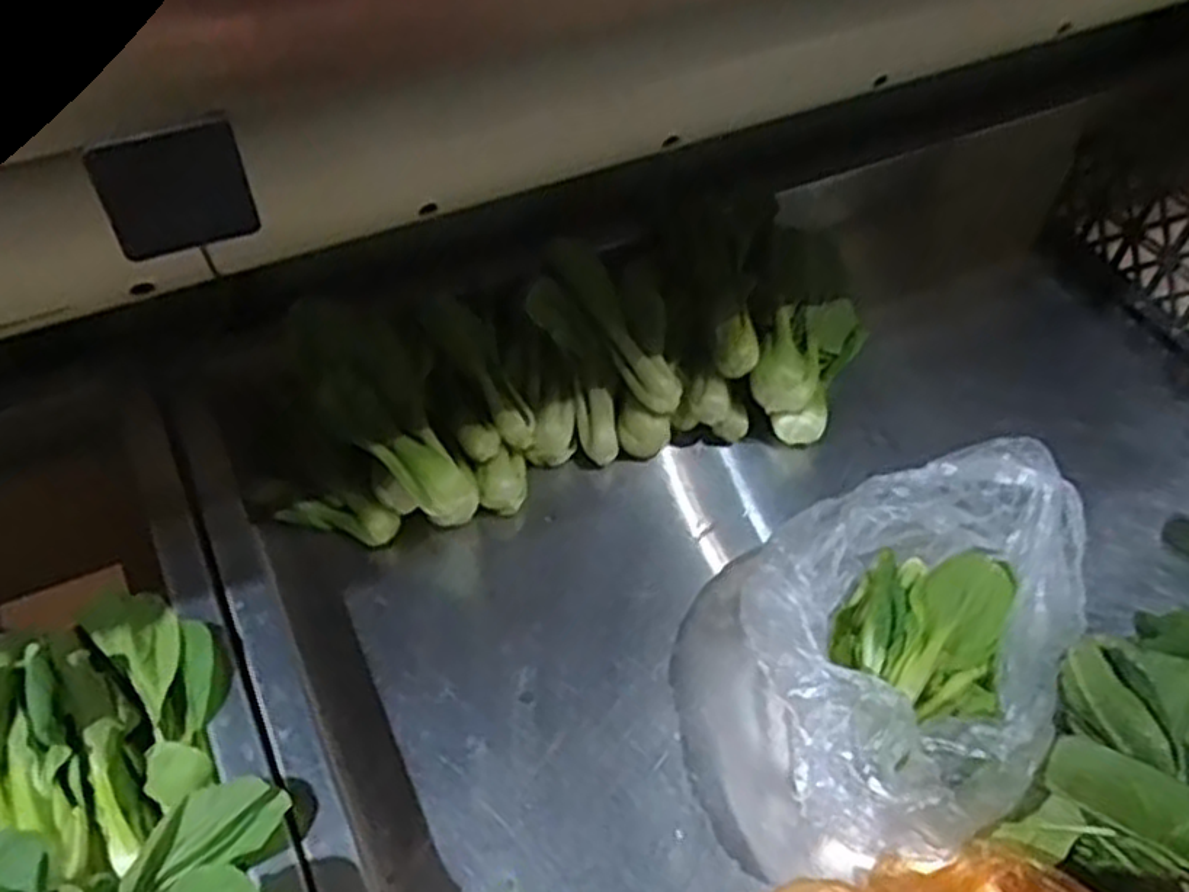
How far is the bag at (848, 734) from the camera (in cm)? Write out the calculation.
Endpoints: (874, 476), (871, 867)
Real span: about 26.4 cm
Span in the image = sqrt((874 - 871)^2 + (867 - 476)^2) = 391 px
Focal length: about 990 px
Distance from the camera = focal length * real span / span in the image = 990 * 26.4 / 391 = 66.8 cm
